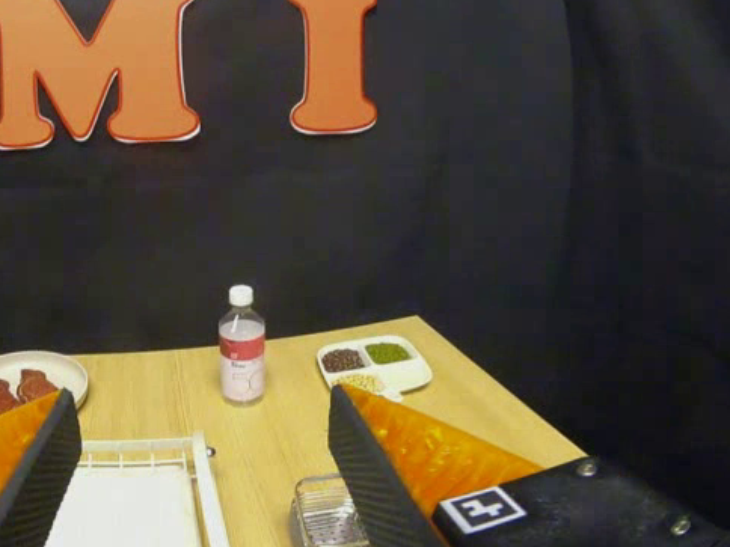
**Which is farther away in this picture, point 119,291 or the basket at 329,522?**
Point 119,291

**Could you estimate how much farther point 6,338 is from the camera than point 138,487? I need it in cm. No need to be exact.**
26 centimetres

**Taking depth into account, what's the distance between point 119,291 and the basket at 329,522? I need it in cm. No need to be exact.**
56 centimetres

**What distance is point 501,498 from the camera at? I need it in cm. No need to be exact.**
9 centimetres

**How far are point 127,113 and point 414,0 from each other? I need it in cm. No need to be exact.**
55 centimetres

**So how far is point 138,487 from point 6,338? I need it in cm. No need to be exact.**
49 centimetres

